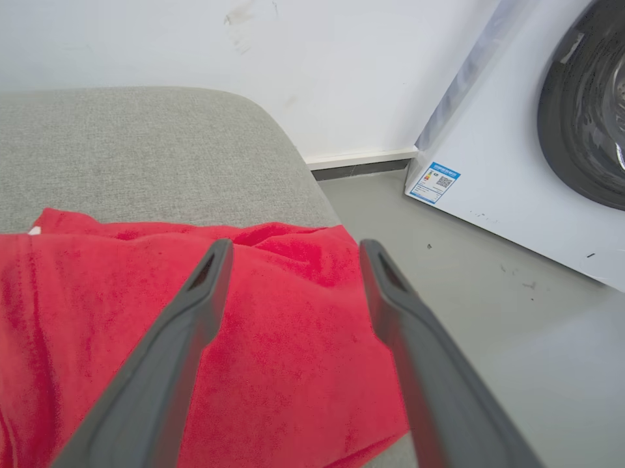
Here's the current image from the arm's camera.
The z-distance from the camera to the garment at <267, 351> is 145 millimetres.
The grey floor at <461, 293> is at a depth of 792 millimetres.
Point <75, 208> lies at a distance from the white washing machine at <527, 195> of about 945 millimetres.
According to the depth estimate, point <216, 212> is 230 millimetres from the camera.
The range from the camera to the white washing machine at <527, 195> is 827 millimetres.
